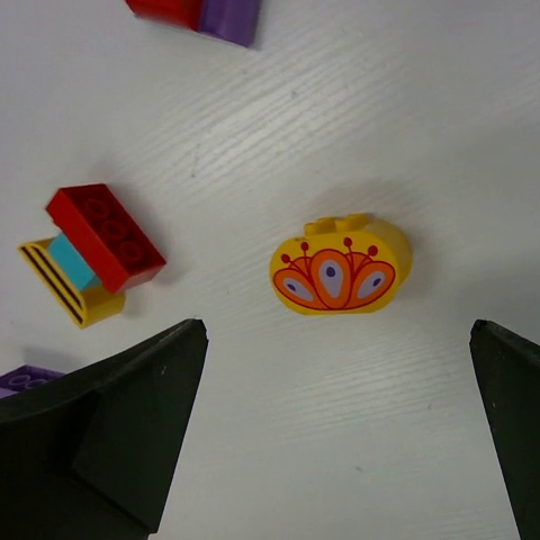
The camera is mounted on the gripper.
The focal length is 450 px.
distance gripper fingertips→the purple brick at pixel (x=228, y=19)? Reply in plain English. The gap is 15.1cm.
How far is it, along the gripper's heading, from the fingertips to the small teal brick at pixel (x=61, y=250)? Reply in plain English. Around 8.9cm to go.
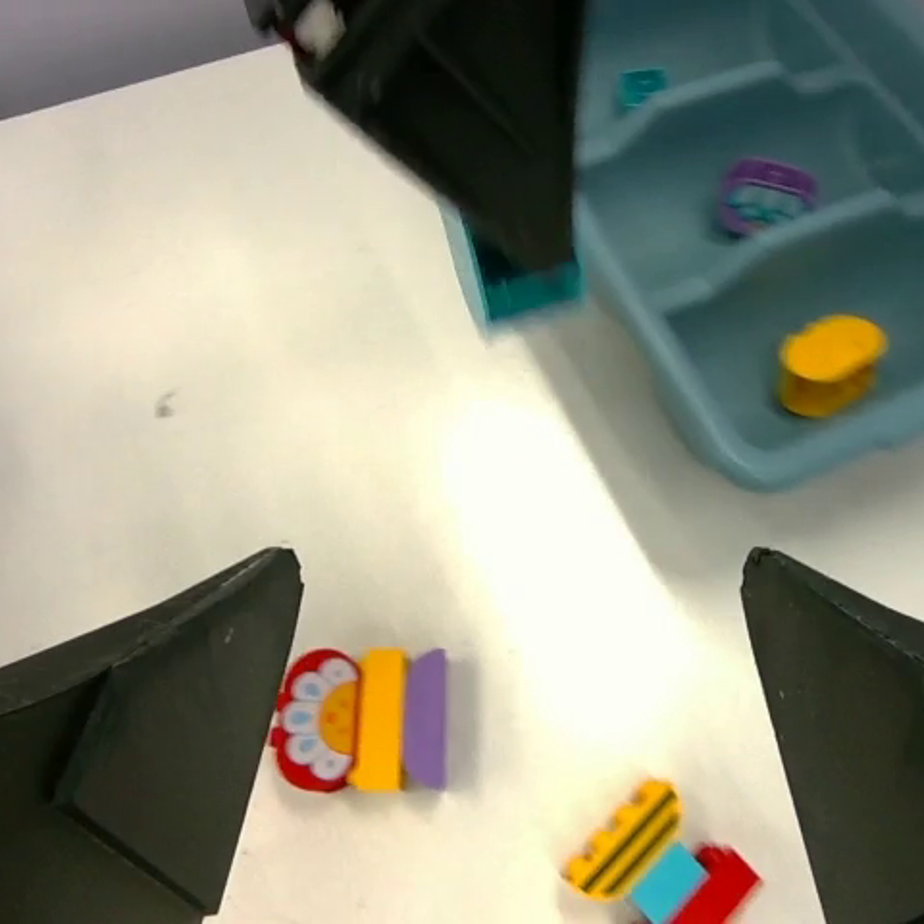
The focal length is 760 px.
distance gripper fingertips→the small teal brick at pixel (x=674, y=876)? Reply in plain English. The gap is 24.9cm.
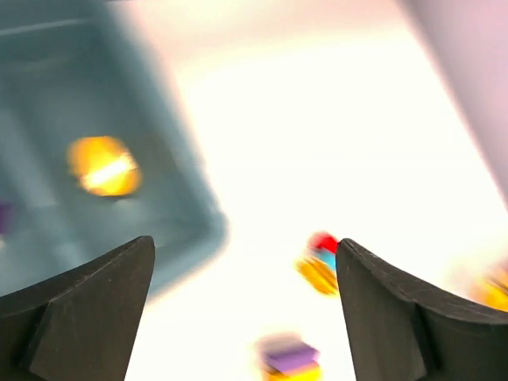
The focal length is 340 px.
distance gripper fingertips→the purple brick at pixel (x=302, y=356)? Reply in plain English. The gap is 30.9cm.
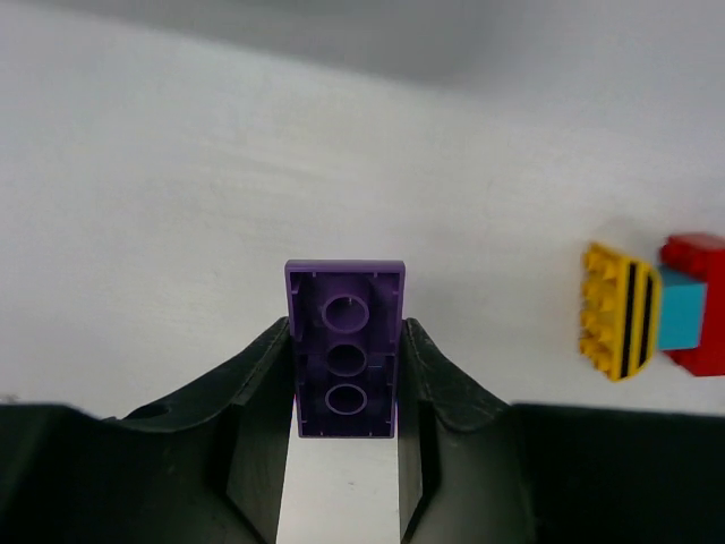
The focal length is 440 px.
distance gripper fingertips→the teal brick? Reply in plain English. The gap is 15.9cm.
